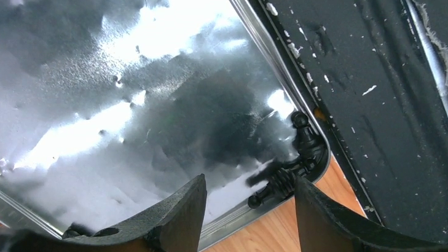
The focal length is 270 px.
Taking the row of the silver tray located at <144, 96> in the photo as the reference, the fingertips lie below it.
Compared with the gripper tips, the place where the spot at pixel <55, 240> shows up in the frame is lower.
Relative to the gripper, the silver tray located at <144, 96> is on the left.
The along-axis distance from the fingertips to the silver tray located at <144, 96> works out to 0.03 m.
